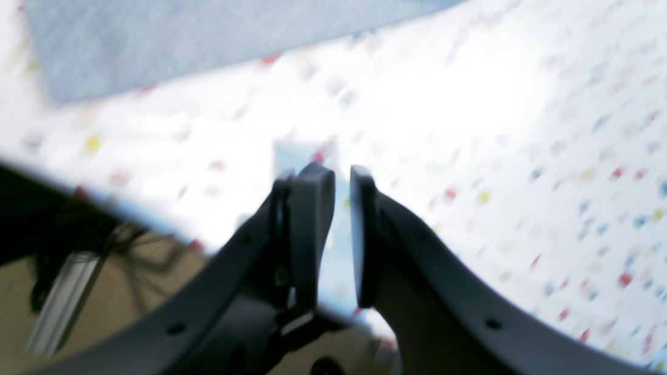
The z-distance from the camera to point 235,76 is 18.6 cm.
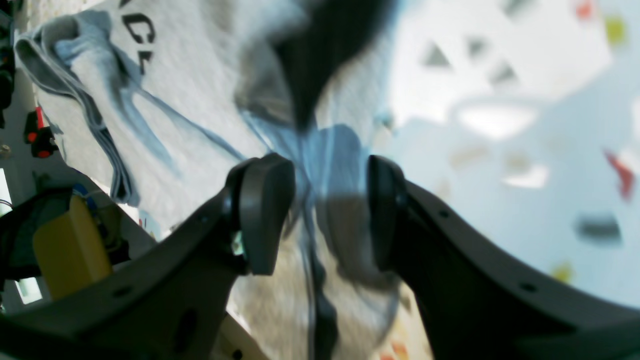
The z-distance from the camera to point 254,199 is 8.2 cm.
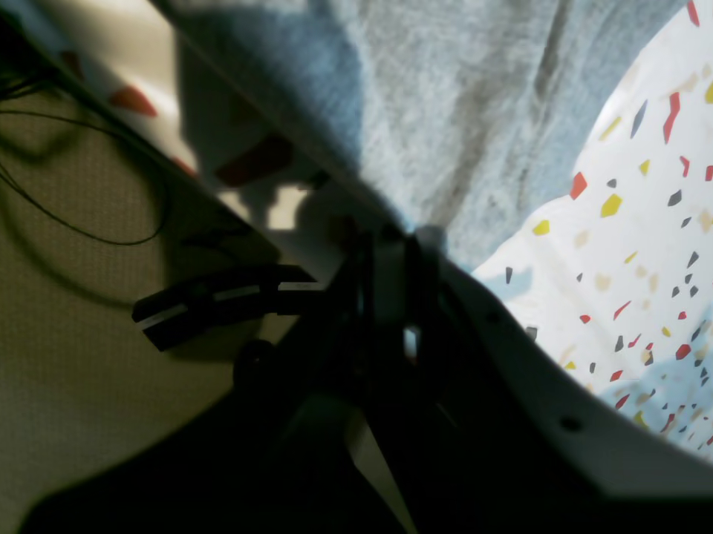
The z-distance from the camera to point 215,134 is 11.4 cm.
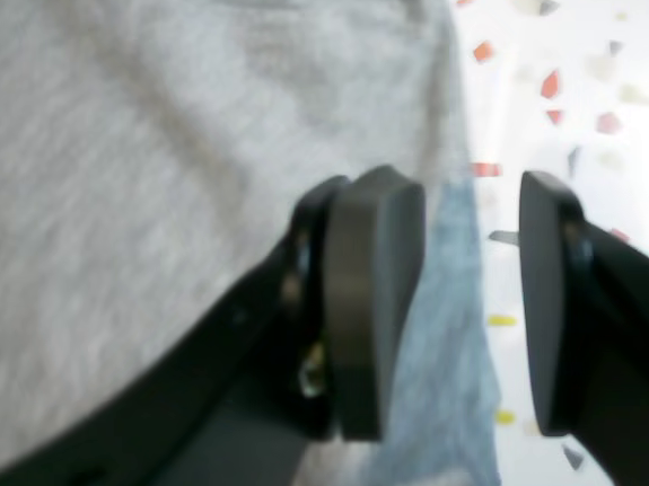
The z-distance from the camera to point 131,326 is 21.1 cm.
